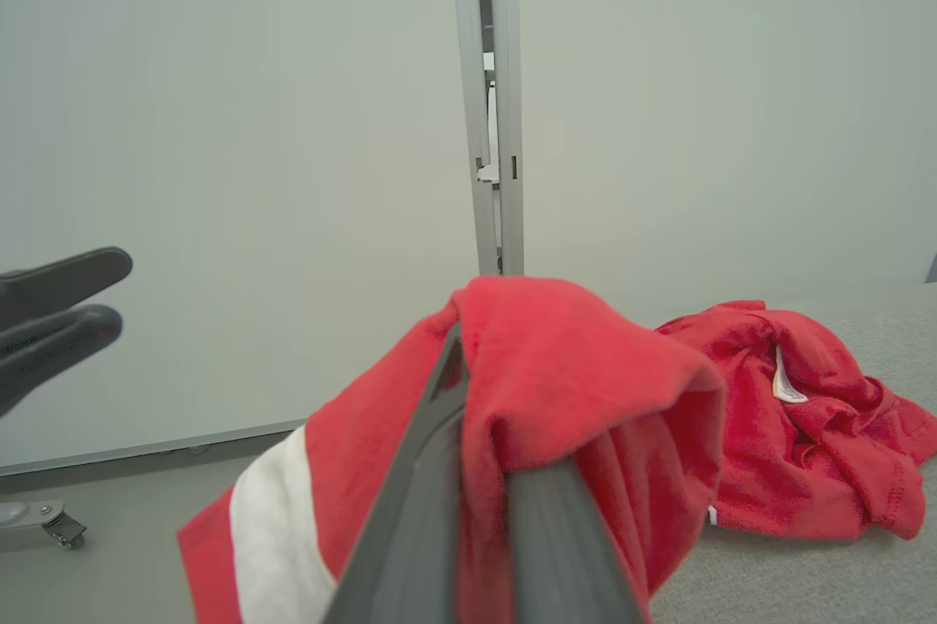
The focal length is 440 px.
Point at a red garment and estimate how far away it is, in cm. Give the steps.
Position in the image: (827, 453)
Edge pixels: (807, 318), (807, 537)
Span in the image = 537 - 318 = 219 px
Actual span ~ 11.9 cm
Depth = focal length * actual span / span in the image = 440 * 11.9 / 219 = 23.9 cm
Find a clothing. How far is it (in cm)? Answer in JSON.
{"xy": [590, 390], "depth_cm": 7.3}
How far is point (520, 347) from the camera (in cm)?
7.8
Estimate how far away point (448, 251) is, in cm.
71.8
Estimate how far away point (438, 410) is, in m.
0.078
